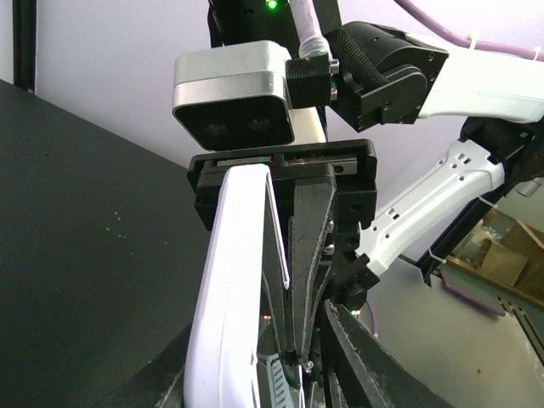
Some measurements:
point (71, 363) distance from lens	33.9 centimetres.
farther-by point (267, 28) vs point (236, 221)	10.9 centimetres.
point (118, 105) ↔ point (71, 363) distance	58.7 centimetres.
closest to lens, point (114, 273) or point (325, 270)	Point (325, 270).
